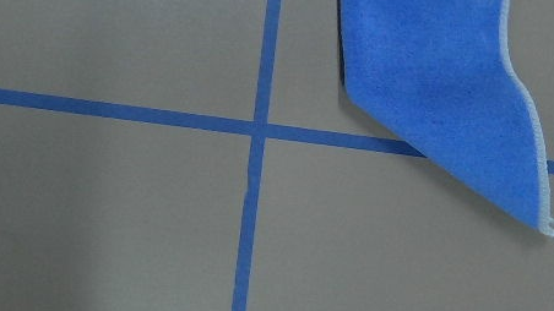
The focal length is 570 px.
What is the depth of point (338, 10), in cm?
41.2
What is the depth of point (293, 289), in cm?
39.3
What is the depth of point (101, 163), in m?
0.38
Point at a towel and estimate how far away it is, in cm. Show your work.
Pixel: (428, 70)
Edges: (358, 105), (512, 70)
Span in pixels = sqrt((512 - 358)^2 + (105 - 70)^2) = 158 px
Real span: about 12.0 cm
Depth = focal length * real span / span in pixels = 570 * 12.0 / 158 = 43.3 cm
